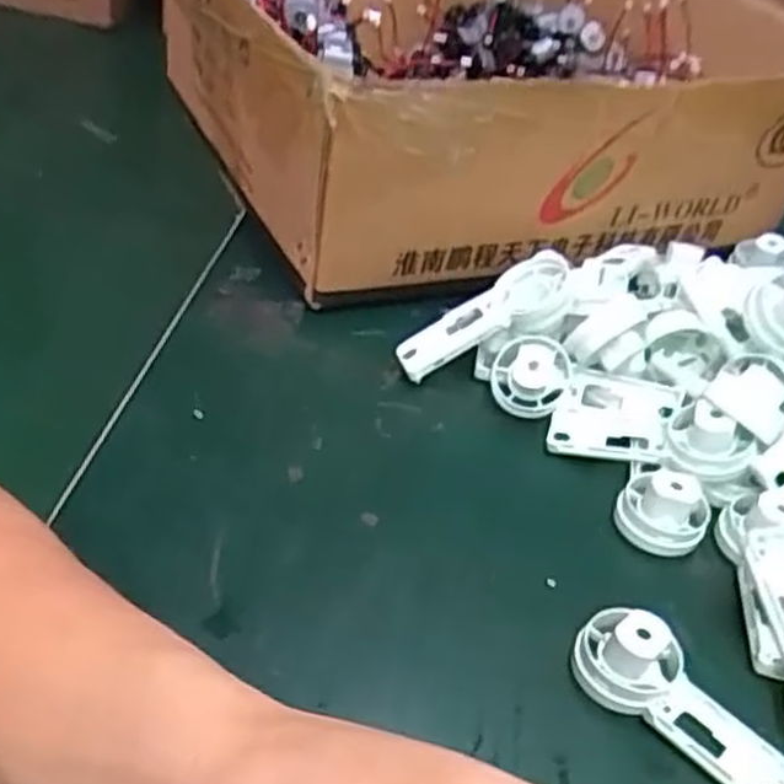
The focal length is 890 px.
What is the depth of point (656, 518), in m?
0.391
